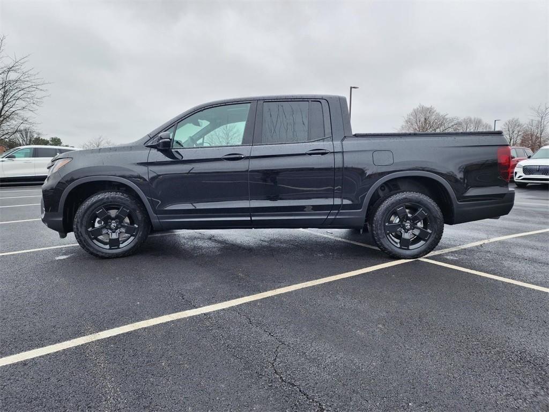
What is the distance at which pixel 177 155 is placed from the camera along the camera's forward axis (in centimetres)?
394

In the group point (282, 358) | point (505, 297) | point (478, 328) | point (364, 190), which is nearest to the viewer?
point (282, 358)

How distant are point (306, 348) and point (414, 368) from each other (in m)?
0.64

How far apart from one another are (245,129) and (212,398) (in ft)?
9.96

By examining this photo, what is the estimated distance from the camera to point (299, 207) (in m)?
3.92

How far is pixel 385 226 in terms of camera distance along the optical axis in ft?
12.8

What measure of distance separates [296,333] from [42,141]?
218 ft

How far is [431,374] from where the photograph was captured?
6.03 ft

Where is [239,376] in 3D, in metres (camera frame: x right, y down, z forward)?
(-0.19, 0.95, 1.83)

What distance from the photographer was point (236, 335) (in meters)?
2.27

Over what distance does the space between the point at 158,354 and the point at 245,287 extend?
1176 millimetres

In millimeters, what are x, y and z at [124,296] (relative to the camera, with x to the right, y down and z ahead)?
(-1340, 810, 2926)

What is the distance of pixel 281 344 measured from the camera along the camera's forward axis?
2.15 m

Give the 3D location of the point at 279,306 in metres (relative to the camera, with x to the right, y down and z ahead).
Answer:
(0.04, 0.83, 2.71)

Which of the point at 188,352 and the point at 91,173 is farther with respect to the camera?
the point at 91,173

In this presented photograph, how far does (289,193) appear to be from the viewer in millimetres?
3918

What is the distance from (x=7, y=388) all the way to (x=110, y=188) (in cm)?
274

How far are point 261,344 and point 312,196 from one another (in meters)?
2.10

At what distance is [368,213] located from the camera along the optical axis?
411 cm

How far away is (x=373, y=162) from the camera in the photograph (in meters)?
3.85

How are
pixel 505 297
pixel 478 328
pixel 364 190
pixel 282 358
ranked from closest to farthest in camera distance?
pixel 282 358 < pixel 478 328 < pixel 505 297 < pixel 364 190

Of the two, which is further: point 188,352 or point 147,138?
point 147,138

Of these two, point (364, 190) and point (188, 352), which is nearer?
point (188, 352)
